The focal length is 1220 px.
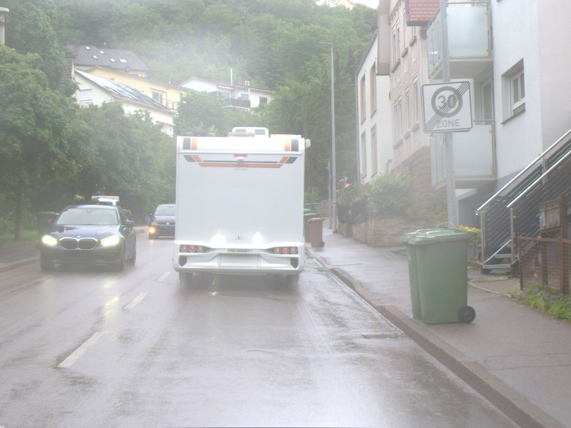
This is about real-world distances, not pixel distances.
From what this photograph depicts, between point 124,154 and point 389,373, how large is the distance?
147ft

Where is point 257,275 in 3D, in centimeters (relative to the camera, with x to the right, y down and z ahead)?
(-47, 102, 2040)

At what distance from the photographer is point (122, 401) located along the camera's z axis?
29.9ft

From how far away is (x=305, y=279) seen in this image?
69.1 feet

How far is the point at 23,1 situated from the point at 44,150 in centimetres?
2862

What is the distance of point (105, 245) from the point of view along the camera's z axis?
26552mm

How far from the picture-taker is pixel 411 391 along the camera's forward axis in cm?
985

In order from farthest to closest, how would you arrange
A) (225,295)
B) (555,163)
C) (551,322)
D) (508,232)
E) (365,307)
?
(555,163) → (508,232) → (225,295) → (365,307) → (551,322)

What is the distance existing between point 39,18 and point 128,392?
51.1 meters

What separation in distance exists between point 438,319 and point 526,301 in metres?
2.88

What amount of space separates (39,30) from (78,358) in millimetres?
49161

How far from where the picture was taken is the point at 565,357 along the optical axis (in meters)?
11.1

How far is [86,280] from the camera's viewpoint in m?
23.0

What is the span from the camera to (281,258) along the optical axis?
20.4 m

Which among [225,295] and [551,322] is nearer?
[551,322]

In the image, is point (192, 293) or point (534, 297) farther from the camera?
point (192, 293)

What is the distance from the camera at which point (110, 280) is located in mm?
23140

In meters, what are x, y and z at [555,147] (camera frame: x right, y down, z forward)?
(5.21, -1.28, 23.69)

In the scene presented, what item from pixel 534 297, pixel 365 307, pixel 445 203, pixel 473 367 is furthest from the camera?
pixel 445 203

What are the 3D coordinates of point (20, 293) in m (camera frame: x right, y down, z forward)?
(-4.32, 1.29, 19.82)

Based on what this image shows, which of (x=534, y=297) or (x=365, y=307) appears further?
(x=365, y=307)

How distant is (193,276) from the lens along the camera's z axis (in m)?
20.6

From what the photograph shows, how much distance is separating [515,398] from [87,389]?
10.8 ft
